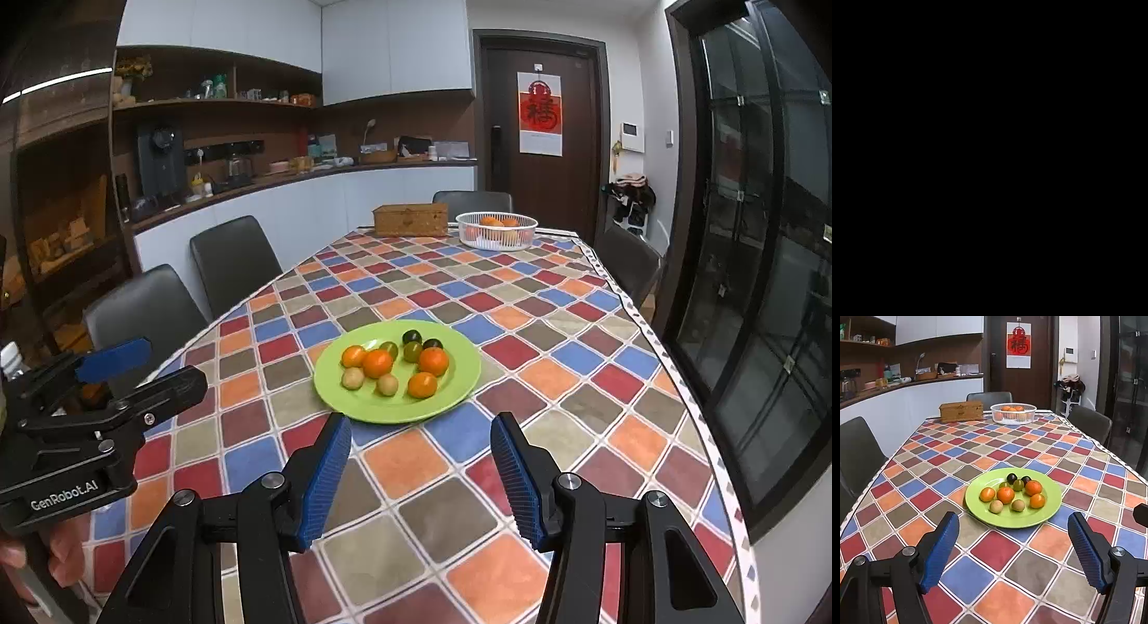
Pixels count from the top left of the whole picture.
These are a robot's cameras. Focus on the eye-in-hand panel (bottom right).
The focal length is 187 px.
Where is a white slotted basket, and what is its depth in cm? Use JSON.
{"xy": [1013, 413], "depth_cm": 96.3}
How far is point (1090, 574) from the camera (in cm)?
7.8
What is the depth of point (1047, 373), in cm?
236.1
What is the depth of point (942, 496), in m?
0.434
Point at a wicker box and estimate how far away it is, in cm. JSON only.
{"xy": [961, 411], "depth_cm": 100.4}
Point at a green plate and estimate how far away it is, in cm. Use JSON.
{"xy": [1053, 500], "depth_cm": 40.6}
